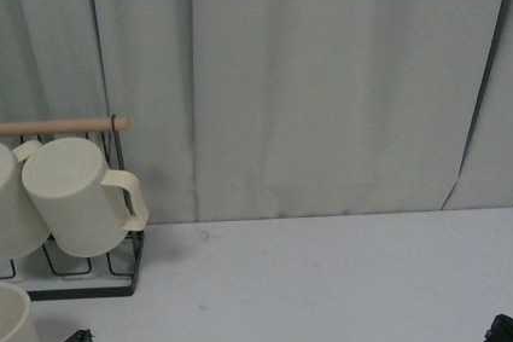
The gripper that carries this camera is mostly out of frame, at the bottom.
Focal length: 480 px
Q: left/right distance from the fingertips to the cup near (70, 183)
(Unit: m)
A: left: 0.150 metres
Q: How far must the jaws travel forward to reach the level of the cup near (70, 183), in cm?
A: about 30.7 centimetres
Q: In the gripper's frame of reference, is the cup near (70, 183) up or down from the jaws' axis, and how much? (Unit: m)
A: down: 0.110 metres
